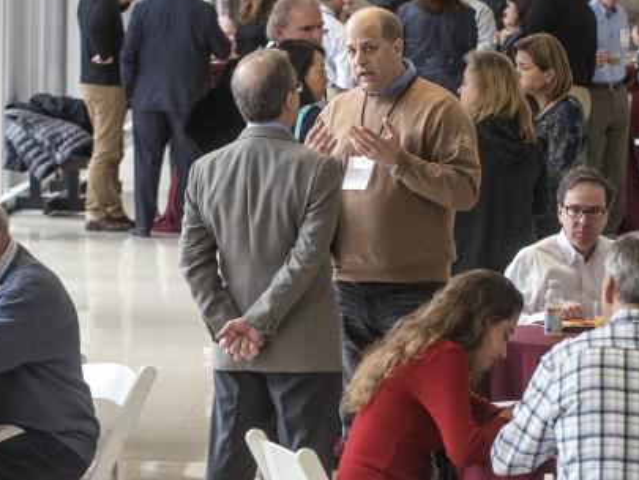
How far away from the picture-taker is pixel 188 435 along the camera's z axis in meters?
11.5

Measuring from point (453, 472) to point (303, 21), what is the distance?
5764mm

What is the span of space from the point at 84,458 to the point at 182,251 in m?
0.74

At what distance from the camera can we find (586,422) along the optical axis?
20.0 ft

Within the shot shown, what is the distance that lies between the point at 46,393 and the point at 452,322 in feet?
4.30

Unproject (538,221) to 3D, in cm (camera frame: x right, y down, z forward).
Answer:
(93, -8, 1326)

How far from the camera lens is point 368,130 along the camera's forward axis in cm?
852

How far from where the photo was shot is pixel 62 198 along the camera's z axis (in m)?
21.8

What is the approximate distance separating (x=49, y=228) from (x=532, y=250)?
37.9 feet

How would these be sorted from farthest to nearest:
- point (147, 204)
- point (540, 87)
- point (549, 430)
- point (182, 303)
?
point (147, 204) → point (182, 303) → point (540, 87) → point (549, 430)

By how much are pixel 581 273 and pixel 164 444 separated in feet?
8.12

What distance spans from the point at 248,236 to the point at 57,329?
65cm

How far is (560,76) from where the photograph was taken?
12627mm

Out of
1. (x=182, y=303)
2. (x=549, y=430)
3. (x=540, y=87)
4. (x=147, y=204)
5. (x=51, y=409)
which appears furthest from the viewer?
(x=147, y=204)

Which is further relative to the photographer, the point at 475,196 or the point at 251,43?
the point at 251,43

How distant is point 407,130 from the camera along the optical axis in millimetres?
8856

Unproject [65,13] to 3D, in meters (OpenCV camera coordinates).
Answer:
(-2.09, -1.86, 25.87)

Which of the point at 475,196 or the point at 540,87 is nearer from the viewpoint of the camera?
the point at 475,196

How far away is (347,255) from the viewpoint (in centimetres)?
885

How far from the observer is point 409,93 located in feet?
29.2

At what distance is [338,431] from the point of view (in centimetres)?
819

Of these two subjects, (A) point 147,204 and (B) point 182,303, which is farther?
(A) point 147,204

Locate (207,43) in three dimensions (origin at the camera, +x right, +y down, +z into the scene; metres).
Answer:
(-0.69, -1.22, 19.46)
